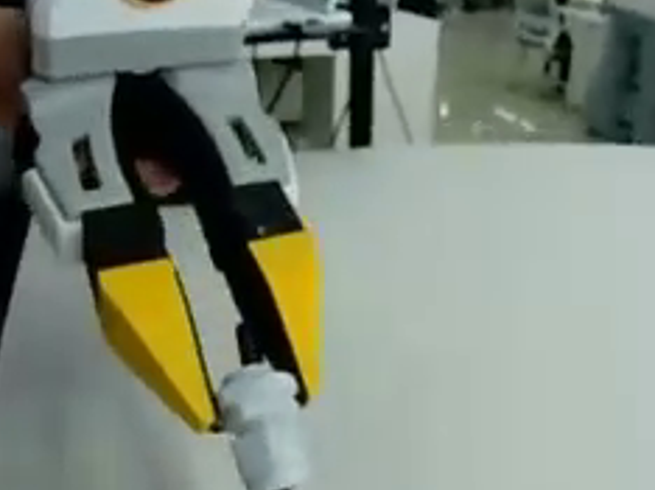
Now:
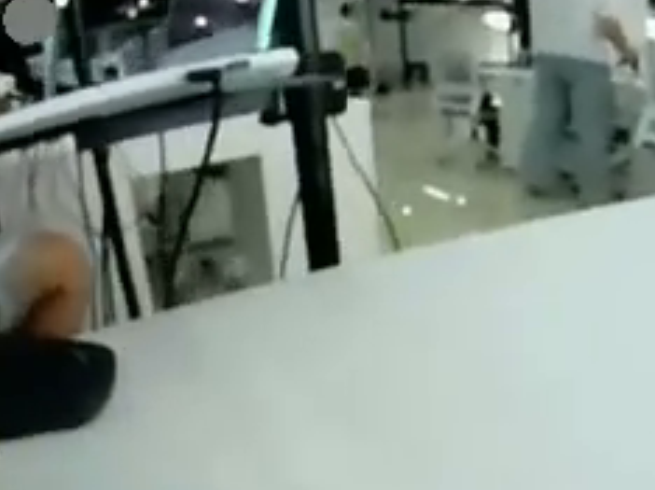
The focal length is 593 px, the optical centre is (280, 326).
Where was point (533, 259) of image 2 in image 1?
[484, 165]
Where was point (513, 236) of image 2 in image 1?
[481, 150]
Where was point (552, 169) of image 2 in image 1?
[613, 115]
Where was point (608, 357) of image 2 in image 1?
[493, 220]
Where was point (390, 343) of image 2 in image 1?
[373, 192]
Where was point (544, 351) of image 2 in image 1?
[457, 211]
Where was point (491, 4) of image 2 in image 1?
out of view
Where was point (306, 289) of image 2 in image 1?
[335, 159]
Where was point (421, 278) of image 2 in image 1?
[407, 164]
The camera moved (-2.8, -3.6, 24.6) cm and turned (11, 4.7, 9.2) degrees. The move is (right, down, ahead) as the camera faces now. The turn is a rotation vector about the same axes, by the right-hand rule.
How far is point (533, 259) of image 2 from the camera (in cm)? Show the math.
Match in image 1: (484, 165)
Lens distortion: too large to triangulate
Estimated depth ≈ 38.4 cm
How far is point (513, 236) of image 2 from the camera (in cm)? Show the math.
Match in image 1: (481, 150)
Lens distortion: too large to triangulate
Estimated depth ≈ 42.8 cm
